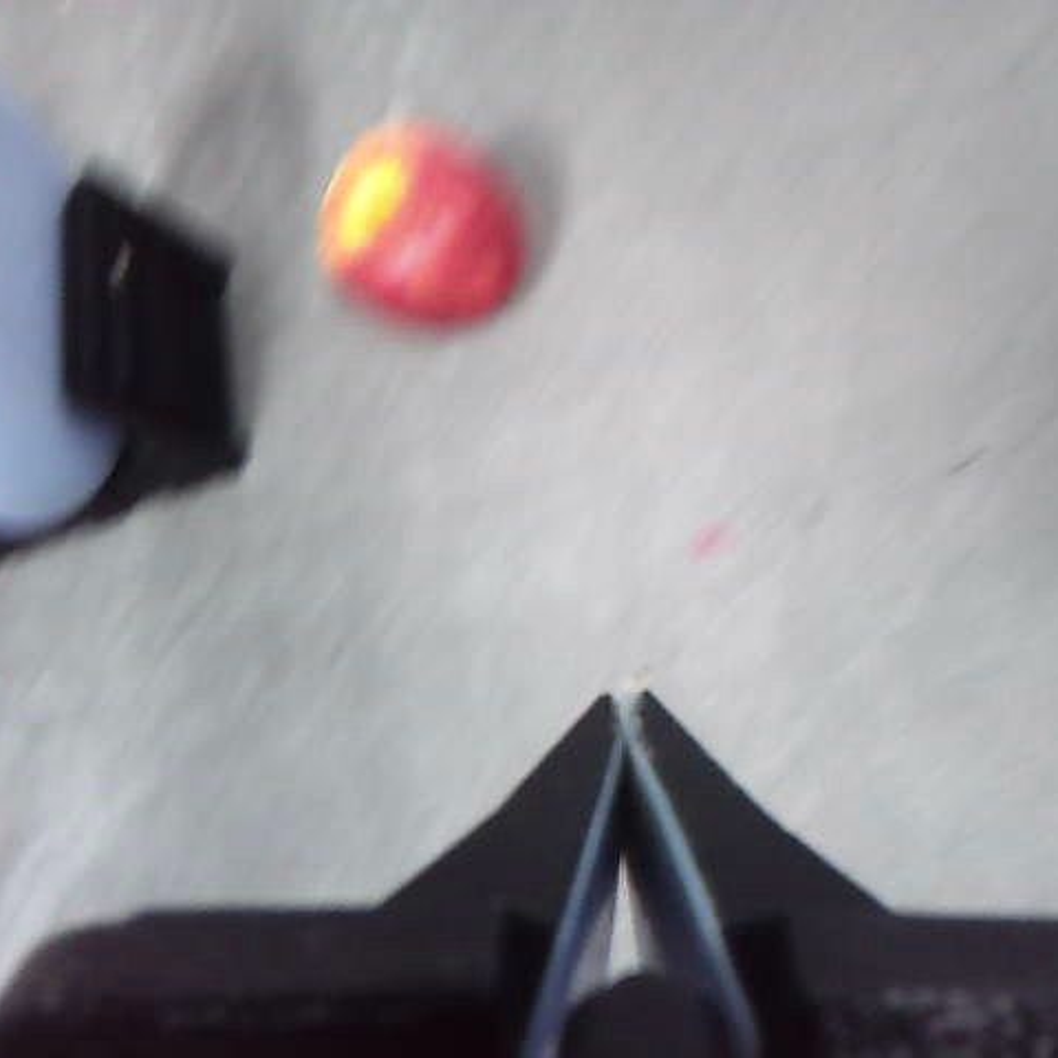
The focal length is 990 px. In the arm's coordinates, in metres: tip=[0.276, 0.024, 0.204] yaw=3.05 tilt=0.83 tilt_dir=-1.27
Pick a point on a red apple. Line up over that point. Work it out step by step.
Red apple: pixel (419, 221)
Where the gripper would land: (869, 834)
Gap right in the image ≈ -0.131 m
Gap up in the image ≈ 0.207 m
Image right, in the arm's axes = (cos(yaw), sin(yaw)) = (cos(3.05), sin(3.05)) = (-0.996, 0.091)
Image up, in the arm's axes = (-sin(yaw), cos(yaw)) = (-0.091, -0.996)
Move = gap right × image right + gap up × image up = -0.131 × (-0.996, 0.091) + 0.207 × (-0.091, -0.996) = (0.112, -0.218) m
Goal = tip + move = (0.276, 0.024) + (0.112, -0.218) = (0.388, -0.194) m
Distance to move = √(0.112² + (-0.218)²) = 0.245 m
Already lined up (within 0.02 m)? 0.245 ≥ 0.02, so no
